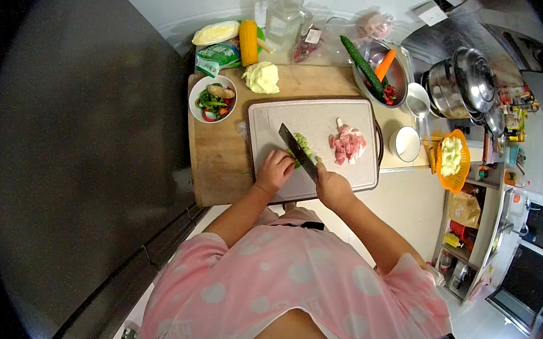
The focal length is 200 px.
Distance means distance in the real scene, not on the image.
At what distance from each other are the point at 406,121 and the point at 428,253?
1.914 metres

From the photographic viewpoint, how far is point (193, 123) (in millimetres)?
570

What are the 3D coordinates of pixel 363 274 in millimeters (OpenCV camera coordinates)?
(130, 152, 232)

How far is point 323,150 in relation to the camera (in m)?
0.562

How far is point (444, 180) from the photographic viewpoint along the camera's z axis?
1.897 ft

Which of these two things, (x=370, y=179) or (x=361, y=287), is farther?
(x=370, y=179)

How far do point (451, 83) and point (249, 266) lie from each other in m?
0.756

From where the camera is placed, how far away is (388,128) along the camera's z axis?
62.1 cm

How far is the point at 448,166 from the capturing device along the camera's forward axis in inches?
23.25

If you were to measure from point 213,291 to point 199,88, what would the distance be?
504mm

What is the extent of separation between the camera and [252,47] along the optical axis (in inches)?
19.16

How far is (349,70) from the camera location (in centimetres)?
55.5

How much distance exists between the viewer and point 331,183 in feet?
1.334

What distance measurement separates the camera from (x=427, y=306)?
165 mm

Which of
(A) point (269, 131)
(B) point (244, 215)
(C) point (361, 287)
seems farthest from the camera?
(A) point (269, 131)

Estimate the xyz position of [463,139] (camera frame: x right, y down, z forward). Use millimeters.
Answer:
(871, -143, 566)

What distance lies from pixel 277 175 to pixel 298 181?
0.279ft

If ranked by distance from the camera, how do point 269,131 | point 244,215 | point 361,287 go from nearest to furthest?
1. point 361,287
2. point 244,215
3. point 269,131

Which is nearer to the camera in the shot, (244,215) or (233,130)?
(244,215)

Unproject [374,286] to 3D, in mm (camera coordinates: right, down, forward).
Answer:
(144, 166, 213)

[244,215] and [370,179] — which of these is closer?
[244,215]

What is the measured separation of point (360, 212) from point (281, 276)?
0.221m

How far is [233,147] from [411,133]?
0.632m
